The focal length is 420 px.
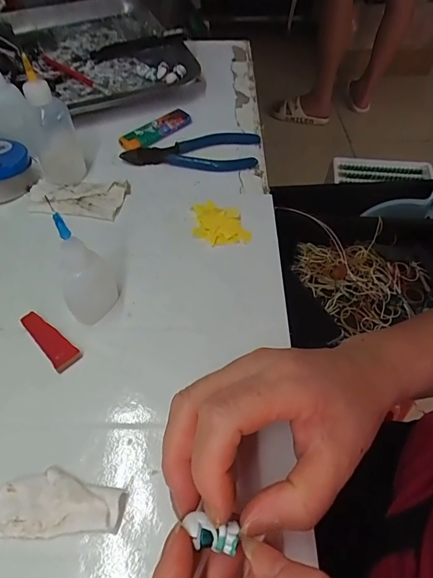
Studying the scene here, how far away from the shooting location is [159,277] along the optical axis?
31.8cm

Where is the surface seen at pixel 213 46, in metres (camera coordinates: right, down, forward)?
(-0.003, -0.295, 0.512)

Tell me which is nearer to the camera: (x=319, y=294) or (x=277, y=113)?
(x=319, y=294)

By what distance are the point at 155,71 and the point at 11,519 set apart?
1.448 ft

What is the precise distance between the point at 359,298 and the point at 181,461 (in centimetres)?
49.7

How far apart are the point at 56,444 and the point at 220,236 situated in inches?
7.32

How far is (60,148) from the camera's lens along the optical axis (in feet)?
1.214

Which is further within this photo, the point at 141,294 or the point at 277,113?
the point at 277,113

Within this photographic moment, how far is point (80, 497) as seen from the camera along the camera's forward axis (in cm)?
22.2

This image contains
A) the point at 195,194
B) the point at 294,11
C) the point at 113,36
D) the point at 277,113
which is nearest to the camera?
the point at 195,194

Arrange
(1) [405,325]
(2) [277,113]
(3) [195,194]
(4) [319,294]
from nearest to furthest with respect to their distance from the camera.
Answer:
1. (1) [405,325]
2. (3) [195,194]
3. (4) [319,294]
4. (2) [277,113]

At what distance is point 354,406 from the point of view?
0.208 metres

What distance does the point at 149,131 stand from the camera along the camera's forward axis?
414mm

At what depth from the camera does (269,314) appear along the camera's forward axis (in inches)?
11.74

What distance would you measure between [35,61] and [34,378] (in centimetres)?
41.8

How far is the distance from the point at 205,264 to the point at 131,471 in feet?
0.506

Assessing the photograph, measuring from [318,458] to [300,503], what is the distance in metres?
0.023

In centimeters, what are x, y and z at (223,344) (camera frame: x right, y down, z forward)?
(0.5, 3.8, 29.2)

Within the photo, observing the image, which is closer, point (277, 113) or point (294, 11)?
point (277, 113)

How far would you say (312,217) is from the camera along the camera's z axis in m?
0.646

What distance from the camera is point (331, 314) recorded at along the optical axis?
0.605 metres

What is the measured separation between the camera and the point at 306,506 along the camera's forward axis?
0.180 m

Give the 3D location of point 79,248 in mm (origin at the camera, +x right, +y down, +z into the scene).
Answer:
(-84, -25, 257)
